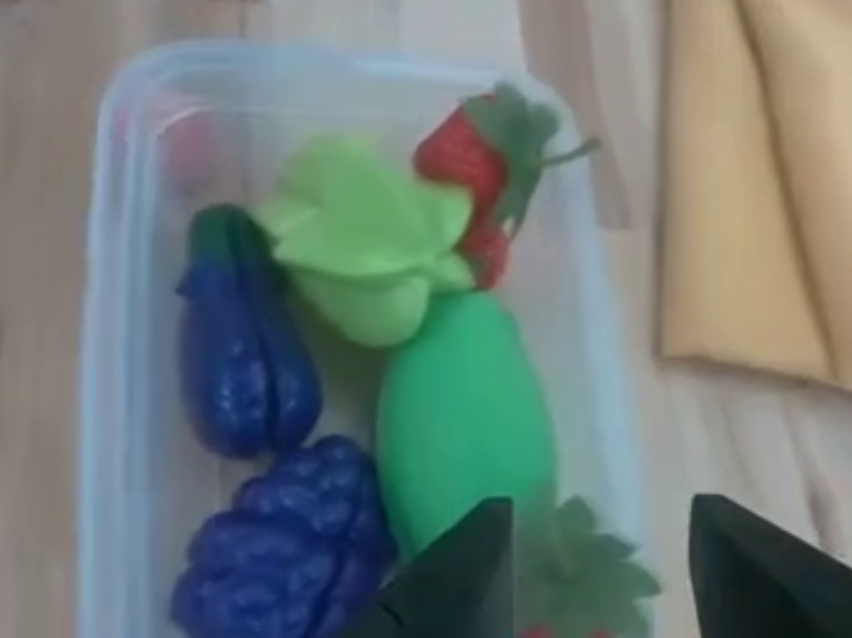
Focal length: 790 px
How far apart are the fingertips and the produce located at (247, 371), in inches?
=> 4.5 in
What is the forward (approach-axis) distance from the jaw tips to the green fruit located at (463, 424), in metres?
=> 0.081 m
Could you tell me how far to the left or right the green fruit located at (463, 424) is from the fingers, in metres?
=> left: 0.027 m
